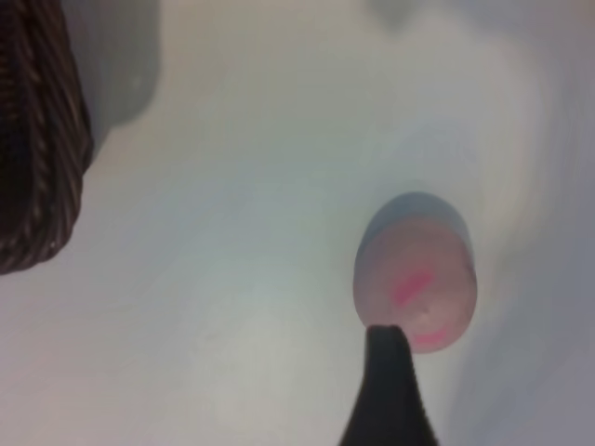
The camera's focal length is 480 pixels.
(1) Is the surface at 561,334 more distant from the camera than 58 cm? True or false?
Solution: false
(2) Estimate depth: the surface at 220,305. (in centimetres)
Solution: 28.0
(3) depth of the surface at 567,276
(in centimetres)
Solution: 28.0
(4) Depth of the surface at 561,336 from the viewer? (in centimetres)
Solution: 28.5
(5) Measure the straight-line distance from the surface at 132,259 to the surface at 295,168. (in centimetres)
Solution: 10.7
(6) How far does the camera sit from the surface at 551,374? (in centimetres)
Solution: 28.8
